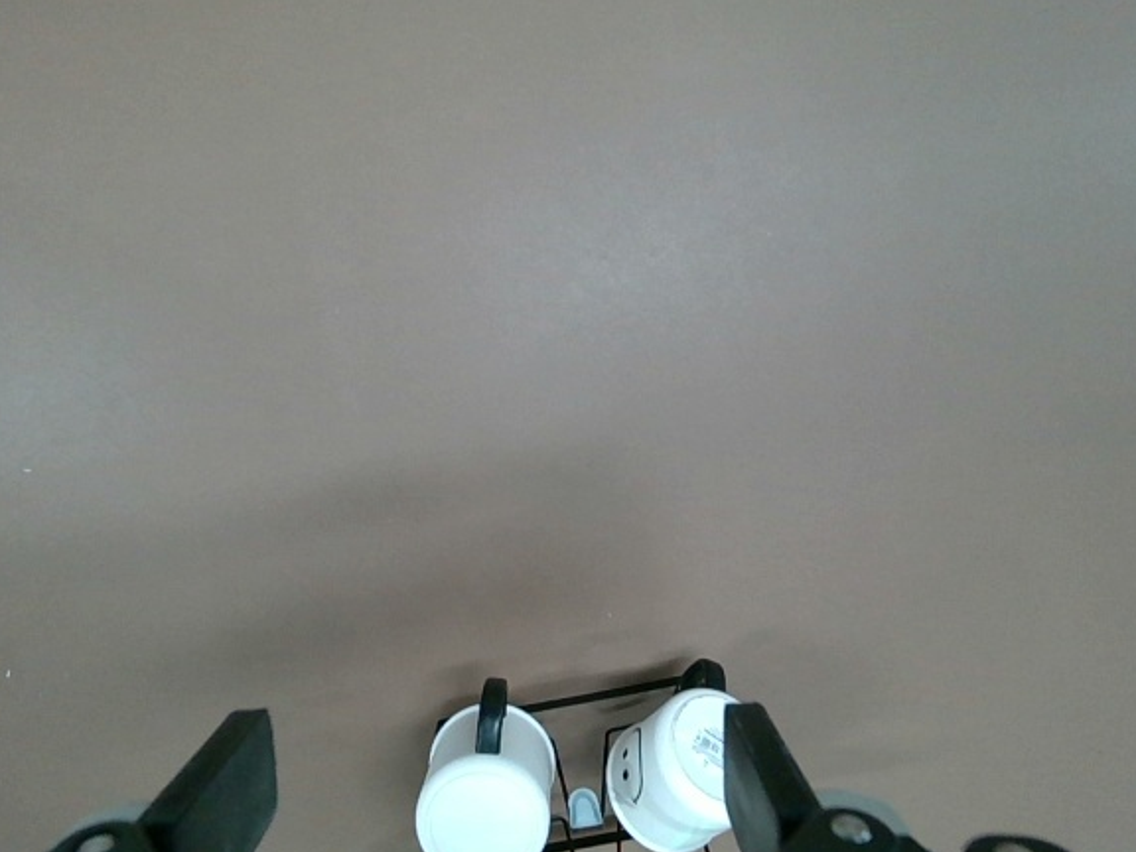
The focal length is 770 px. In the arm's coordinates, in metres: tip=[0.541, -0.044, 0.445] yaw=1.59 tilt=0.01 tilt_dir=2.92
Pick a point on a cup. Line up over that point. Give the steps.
Cup: pixel (482, 811)
Where the gripper would land: (531, 457)
Error right in the picture: about -0.032 m
Error up in the picture: about -0.201 m
Picture right, in the arm's axes = (cos(yaw), sin(yaw)) = (cos(1.59), sin(1.59)) = (-0.019, 1.000)
Picture up, in the arm's axes = (-sin(yaw), cos(yaw)) = (-1.000, -0.019)
Move = error right * picture right + error up * picture up = -0.032 * (-0.019, 1.000) + (-0.201) * (-1.000, -0.019) = (0.202, -0.028) m
New position = tip + move = (0.541, -0.044) + (0.202, -0.028) = (0.743, -0.072) m
Distance to move = sqrt(0.202^2 + (-0.028)^2) = 0.204 m
Lined up before the move (within 0.02 m)? 0.204 >= 0.02, so no
